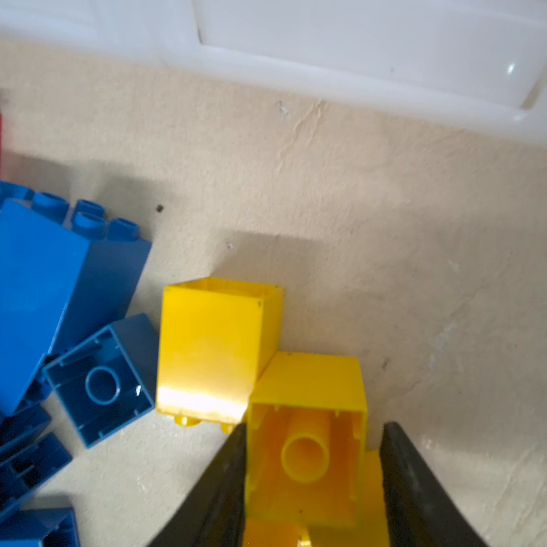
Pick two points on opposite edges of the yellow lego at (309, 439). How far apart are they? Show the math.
Actual span ≈ 3.2 cm
Opposite edges: (247, 434), (364, 444)
Span in the image = √((364 - 247)² + (444 - 434)²) = 117 px
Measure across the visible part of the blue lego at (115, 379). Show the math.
Actual span ≈ 3.2 cm
Opposite edges: (90, 336), (138, 417)
Span in the image = √((138 - 90)² + (417 - 336)²) = 94 px
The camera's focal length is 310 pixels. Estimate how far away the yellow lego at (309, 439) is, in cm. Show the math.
Distance = focal length · actual span / span in the image = 310 · 3.2 / 117 = 8.5 cm
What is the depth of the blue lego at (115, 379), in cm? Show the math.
Distance = focal length · actual span / span in the image = 310 · 3.2 / 94 = 10.6 cm
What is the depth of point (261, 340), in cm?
9.7
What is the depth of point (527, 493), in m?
0.120
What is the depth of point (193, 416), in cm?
9.8
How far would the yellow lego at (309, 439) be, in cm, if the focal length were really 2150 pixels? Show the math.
Distance = focal length · actual span / span in the image = 2150 · 3.2 / 117 = 58.8 cm
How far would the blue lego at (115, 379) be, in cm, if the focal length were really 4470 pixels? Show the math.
Distance = focal length · actual span / span in the image = 4470 · 3.2 / 94 = 152.2 cm
